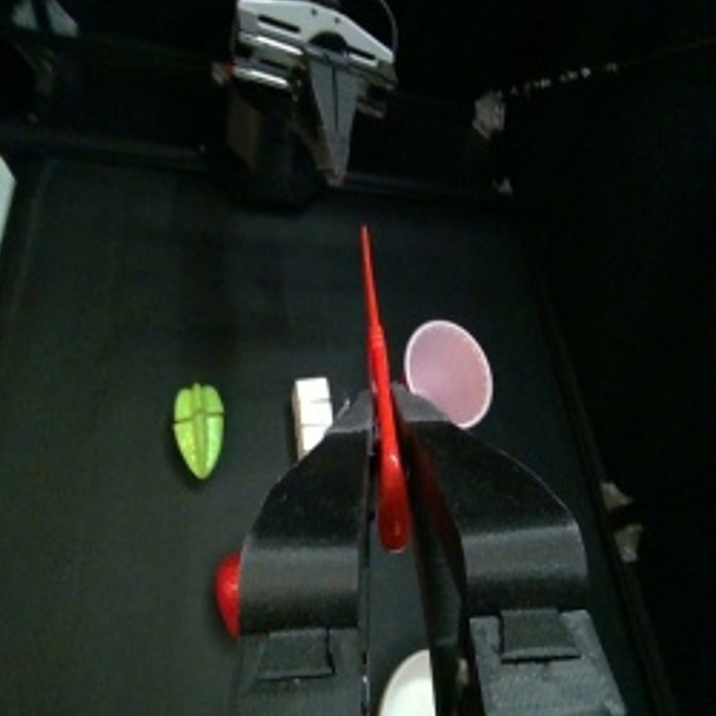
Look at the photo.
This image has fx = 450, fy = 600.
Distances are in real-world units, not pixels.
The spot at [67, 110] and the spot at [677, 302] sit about 836 mm from each other.
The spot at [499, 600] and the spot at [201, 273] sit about 577 mm from each other.
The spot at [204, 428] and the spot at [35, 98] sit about 465 mm from each other.
